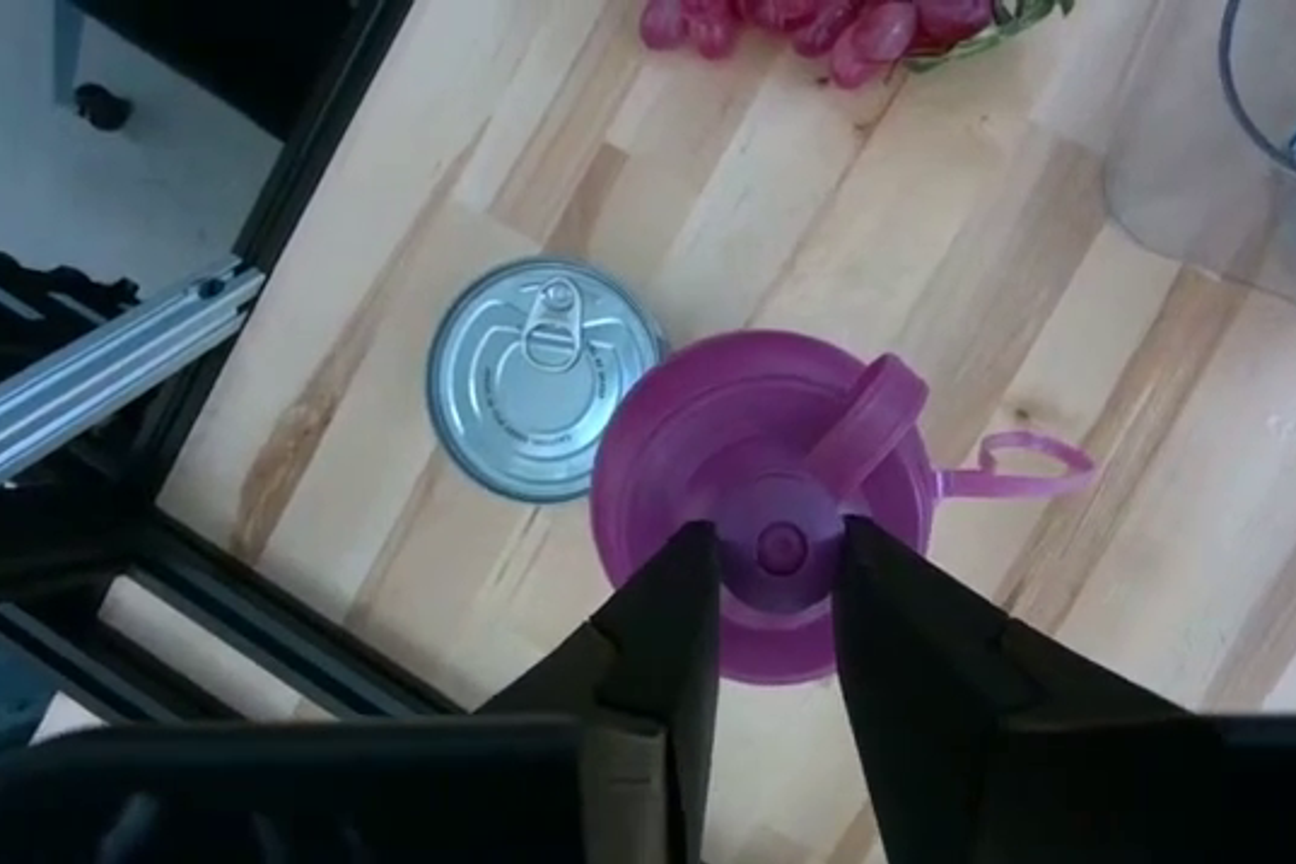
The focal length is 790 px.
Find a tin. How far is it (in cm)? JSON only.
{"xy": [551, 341], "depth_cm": 27.2}
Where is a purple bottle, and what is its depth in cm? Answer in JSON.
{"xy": [759, 442], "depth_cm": 11.6}
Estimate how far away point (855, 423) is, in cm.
11.1
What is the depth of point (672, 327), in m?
0.298
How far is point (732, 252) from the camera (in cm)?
29.5
